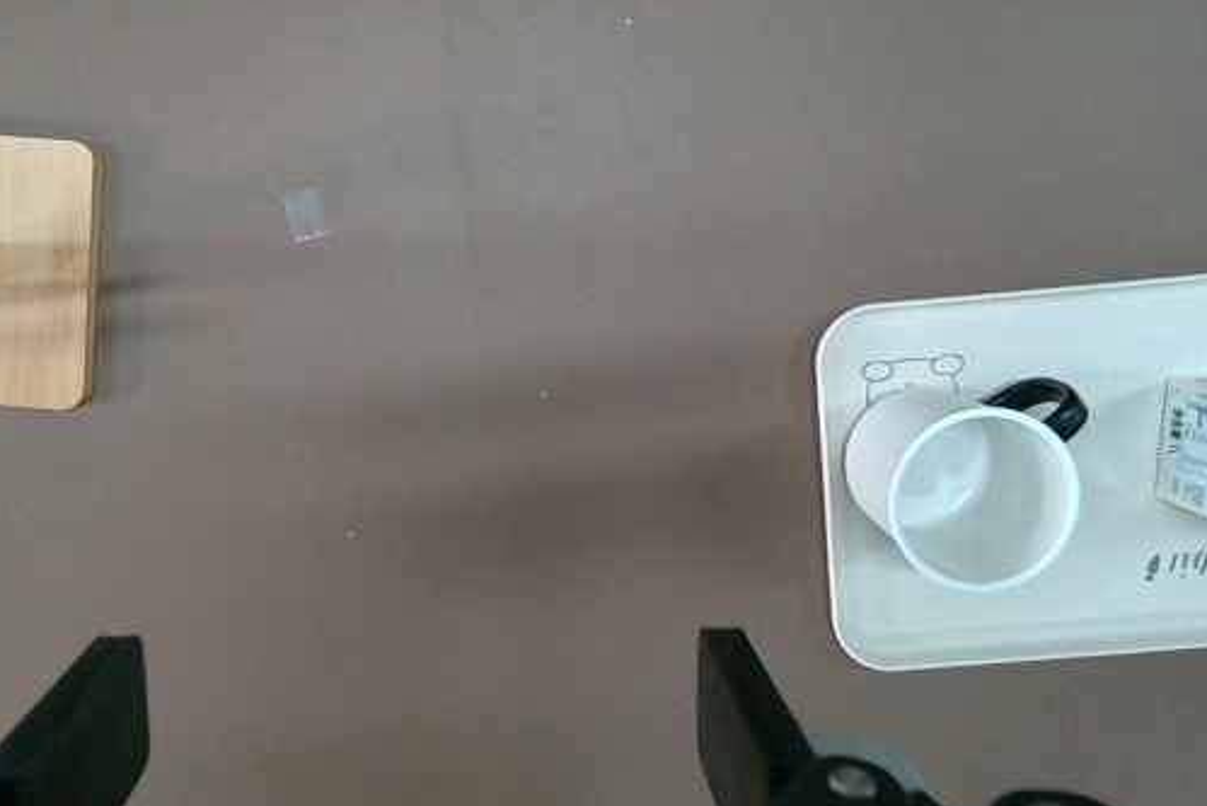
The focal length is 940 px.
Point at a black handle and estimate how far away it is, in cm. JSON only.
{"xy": [1041, 390], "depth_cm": 52.2}
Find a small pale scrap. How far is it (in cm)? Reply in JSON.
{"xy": [303, 204], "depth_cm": 55.0}
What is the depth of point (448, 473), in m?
0.559
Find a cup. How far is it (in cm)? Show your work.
Location: (971, 482)
Edges: (963, 401), (978, 591)
Size in pixels = √((978 - 963)² + (591 - 401)²) = 191 px
Physical size ≈ 10.1 cm
Depth = focal length · physical size / size in pixels = 940 · 10.1 / 191 = 49.7 cm
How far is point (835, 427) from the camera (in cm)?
54.9
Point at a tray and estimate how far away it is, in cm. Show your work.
Location: (1152, 577)
Edges: (1030, 292), (1057, 656)
Size in pixels = √((1057 - 1030)² + (656 - 292)²) = 365 px
Physical size ≈ 22.0 cm
Depth = focal length · physical size / size in pixels = 940 · 22.0 / 365 = 56.7 cm
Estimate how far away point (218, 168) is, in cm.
55.0
